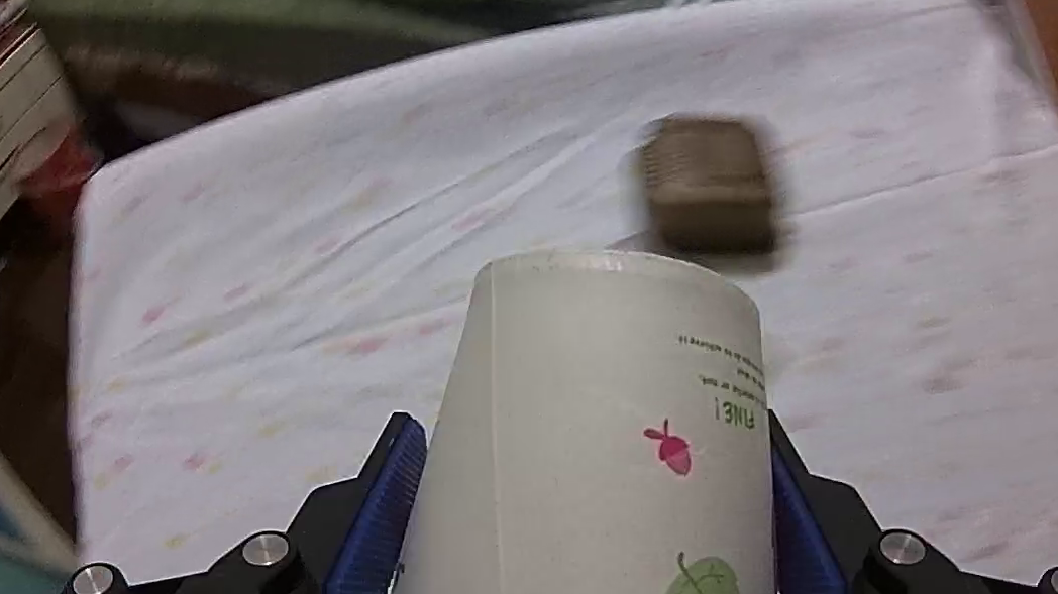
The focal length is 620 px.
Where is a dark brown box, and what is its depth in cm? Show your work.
Pixel: (712, 197)
Endpoints: (638, 188), (776, 188)
Apparent size = 776 - 638 = 138 px
True size ≈ 6.2 cm
Distance = focal length * true size / apparent size = 620 * 6.2 / 138 = 27.9 cm
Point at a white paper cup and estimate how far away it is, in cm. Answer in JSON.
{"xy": [580, 560], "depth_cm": 8.6}
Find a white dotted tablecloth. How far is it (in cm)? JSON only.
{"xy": [278, 257], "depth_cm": 28.0}
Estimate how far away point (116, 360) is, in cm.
24.8
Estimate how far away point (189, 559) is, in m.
0.199
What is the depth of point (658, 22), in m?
0.346
